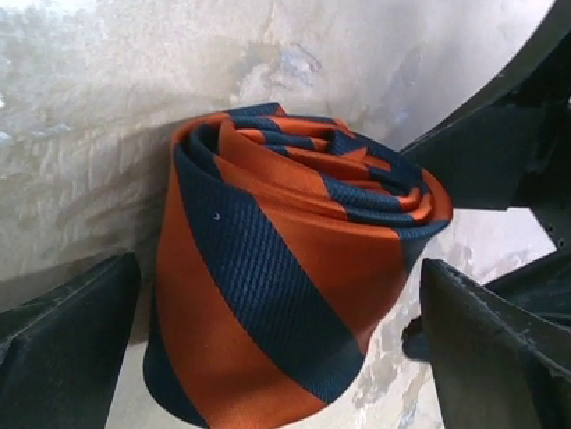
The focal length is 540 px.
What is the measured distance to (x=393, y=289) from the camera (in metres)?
0.144

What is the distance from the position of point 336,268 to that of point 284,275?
0.012 meters

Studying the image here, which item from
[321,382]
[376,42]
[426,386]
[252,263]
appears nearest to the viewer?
[252,263]

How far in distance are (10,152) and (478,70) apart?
0.253m

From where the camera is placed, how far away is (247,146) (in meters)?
0.132

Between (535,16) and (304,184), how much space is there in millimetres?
300

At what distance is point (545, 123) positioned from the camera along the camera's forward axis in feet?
0.703

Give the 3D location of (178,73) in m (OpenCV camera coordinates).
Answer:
(-0.031, -0.041, 0.155)

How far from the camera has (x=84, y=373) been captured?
0.116 metres

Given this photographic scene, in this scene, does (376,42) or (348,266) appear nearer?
(348,266)

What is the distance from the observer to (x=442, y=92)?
272 mm

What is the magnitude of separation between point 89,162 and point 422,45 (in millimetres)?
172

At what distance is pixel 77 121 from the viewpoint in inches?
5.38

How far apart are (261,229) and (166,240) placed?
0.091 ft

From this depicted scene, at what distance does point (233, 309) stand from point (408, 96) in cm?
15.8

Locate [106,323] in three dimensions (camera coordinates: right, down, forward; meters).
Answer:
(-0.041, 0.025, 0.129)

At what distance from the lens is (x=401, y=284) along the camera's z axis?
0.147 metres

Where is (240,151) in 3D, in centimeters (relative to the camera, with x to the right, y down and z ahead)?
(-1.1, -1.6, 13.2)

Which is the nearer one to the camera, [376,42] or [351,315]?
[351,315]

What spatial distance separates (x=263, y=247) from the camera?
124 millimetres

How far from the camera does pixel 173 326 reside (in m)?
0.137

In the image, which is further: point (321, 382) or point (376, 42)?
point (376, 42)

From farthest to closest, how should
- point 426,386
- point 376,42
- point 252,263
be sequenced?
point 426,386
point 376,42
point 252,263
